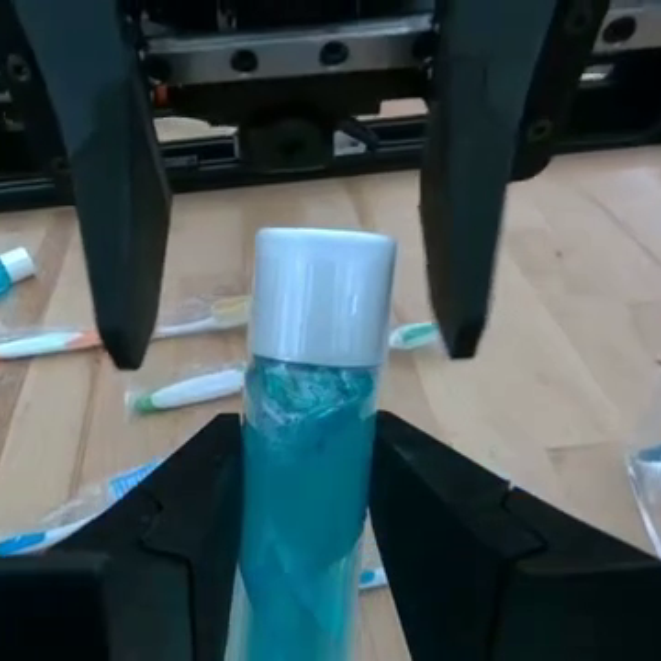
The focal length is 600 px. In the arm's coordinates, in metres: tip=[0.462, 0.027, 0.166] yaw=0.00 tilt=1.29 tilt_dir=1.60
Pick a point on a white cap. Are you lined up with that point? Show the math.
White cap: at (324, 268)
Spot straight below the gripper: (301, 434)
Error right in the picture ≈ 0.006 m
Error up in the picture ≈ 0.000 m
Picture right, in the arm's axes = (cos(yaw), sin(yaw)) = (cos(0.00), sin(0.00)) = (1.000, 0.000)
Picture up, in the arm's axes = (-sin(yaw), cos(yaw)) = (0.000, 1.000)
Move = error right × picture right + error up × picture up = 0.006 × (1.000, 0.000) + 0.000 × (0.000, 1.000) = (0.006, 0.000) m
New position = tip + move = (0.462, 0.027) + (0.006, 0.000) = (0.468, 0.027) m
Length of the move = √(0.006² + 0.000²) = 0.006 m
Lined up (within 0.02 m)? 0.006 < 0.02, so yes
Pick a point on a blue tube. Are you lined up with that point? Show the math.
Blue tube: at (307, 401)
Spot straight below the gripper: (301, 434)
Error right in the picture ≈ 0.001 m
Error up in the picture ≈ -0.011 m (measured parallel to the ground, though from here the point appears above the landing spot)
Picture right, in the arm's axes = (cos(yaw), sin(yaw)) = (cos(0.00), sin(0.00)) = (1.000, 0.000)
Picture up, in the arm's axes = (-sin(yaw), cos(yaw)) = (0.000, 1.000)
Move = error right × picture right + error up × picture up = 0.001 × (1.000, 0.000) + (-0.011) × (0.000, 1.000) = (0.001, -0.011) m
New position = tip + move = (0.462, 0.027) + (0.001, -0.011) = (0.463, 0.016) m
Length of the move = √(0.001² + (-0.011)²) = 0.011 m
Lined up (within 0.02 m)? 0.011 < 0.02, so yes
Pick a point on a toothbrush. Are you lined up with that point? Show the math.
Toothbrush: at (226, 318)
Spot straight below the gripper: (301, 434)
Error right in the picture ≈ -0.038 m
Error up in the picture ≈ 0.244 m
Picture right, in the arm's axes = (cos(yaw), sin(yaw)) = (cos(0.00), sin(0.00)) = (1.000, 0.000)
Picture up, in the arm's axes = (-sin(yaw), cos(yaw)) = (0.000, 1.000)
Move = error right × picture right + error up × picture up = -0.038 × (1.000, 0.000) + 0.244 × (0.000, 1.000) = (-0.038, 0.244) m
New position = tip + move = (0.462, 0.027) + (-0.038, 0.244) = (0.424, 0.271) m
Length of the move = √((-0.038)² + 0.244²) = 0.247 m
Lined up (within 0.02 m)? 0.247 ≥ 0.02, so no
